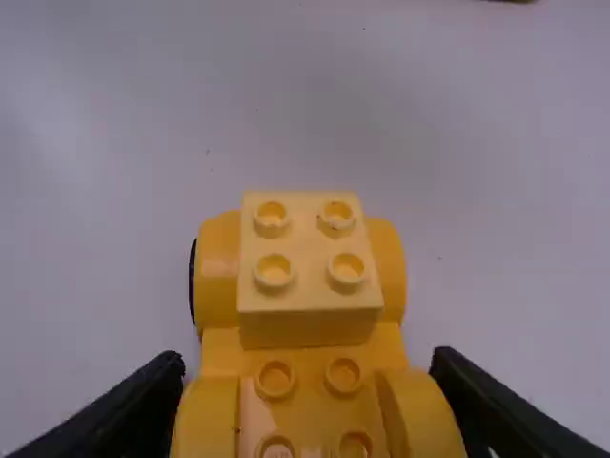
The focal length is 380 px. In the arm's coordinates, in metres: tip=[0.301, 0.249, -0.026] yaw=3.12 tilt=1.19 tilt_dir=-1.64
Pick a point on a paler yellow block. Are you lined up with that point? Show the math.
Paler yellow block: at (311, 257)
Spot straight below the gripper: (308, 370)
Gap right in the image: about -0.002 m
Gap up in the image: about 0.018 m
Image right, in the arm's axes = (cos(yaw), sin(yaw)) = (cos(3.12), sin(3.12)) = (-1.000, 0.022)
Image up, in the arm's axes = (-sin(yaw), cos(yaw)) = (-0.022, -1.000)
Move = gap right * image right + gap up * image up = -0.002 * (-1.000, 0.022) + 0.018 * (-0.022, -1.000) = (0.002, -0.018) m
New position = tip + move = (0.301, 0.249) + (0.002, -0.018) = (0.303, 0.231) m
Length of the move = sqrt(0.002^2 + (-0.018)^2) = 0.018 m
Lined up (within 0.02 m)? 0.018 < 0.02, so yes
